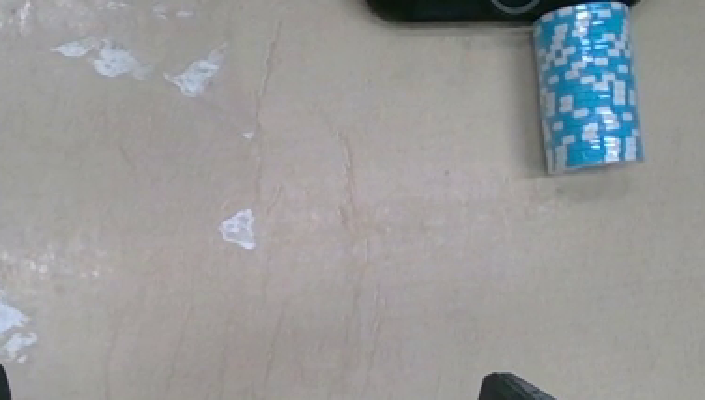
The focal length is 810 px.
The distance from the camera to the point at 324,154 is 36.7 centimetres.
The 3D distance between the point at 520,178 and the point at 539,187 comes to 1.0 centimetres.
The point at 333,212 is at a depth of 36.5 centimetres.
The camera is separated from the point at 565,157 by 35.6 centimetres.
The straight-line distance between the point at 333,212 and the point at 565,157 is 10.3 centimetres.
